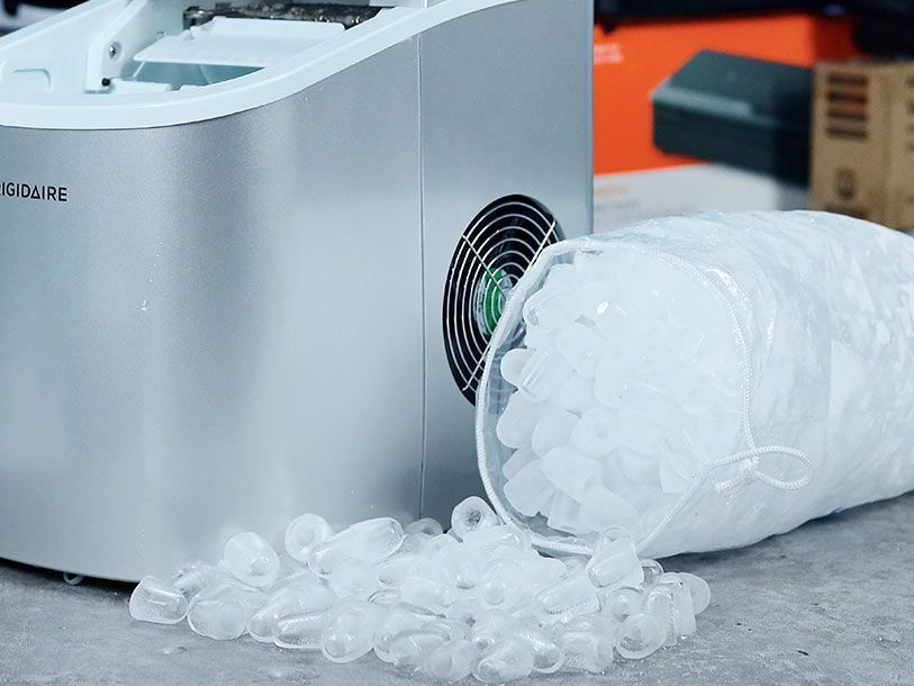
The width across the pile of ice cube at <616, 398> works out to 0.16 meters.
